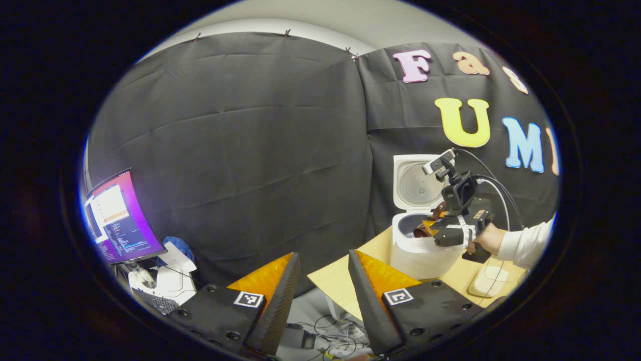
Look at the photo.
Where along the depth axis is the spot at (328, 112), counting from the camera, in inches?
36.8
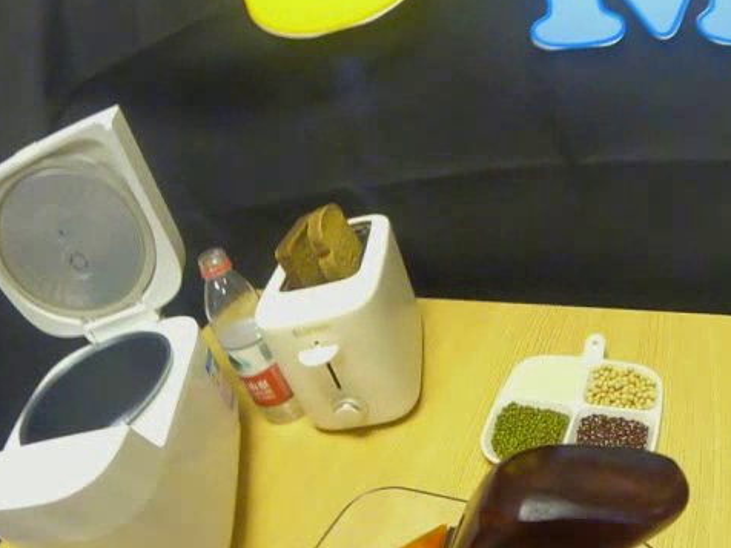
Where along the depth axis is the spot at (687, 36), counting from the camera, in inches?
16.8
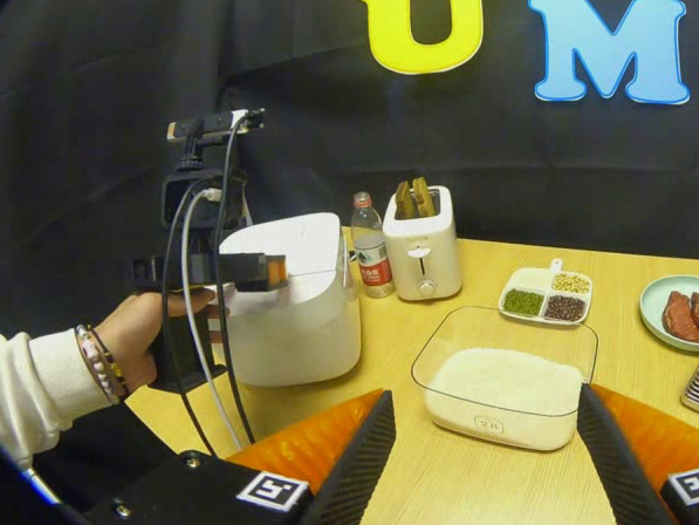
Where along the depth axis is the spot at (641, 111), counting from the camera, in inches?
21.2
